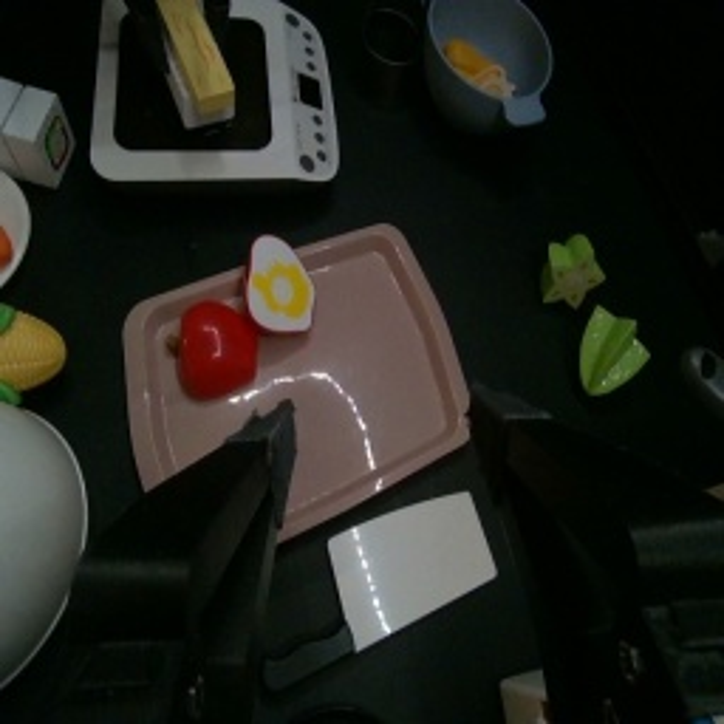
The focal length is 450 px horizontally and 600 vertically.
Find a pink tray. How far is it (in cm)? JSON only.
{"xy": [383, 354], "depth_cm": 33.4}
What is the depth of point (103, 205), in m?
0.332
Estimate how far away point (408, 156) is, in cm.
41.4
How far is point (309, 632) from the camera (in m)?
0.264
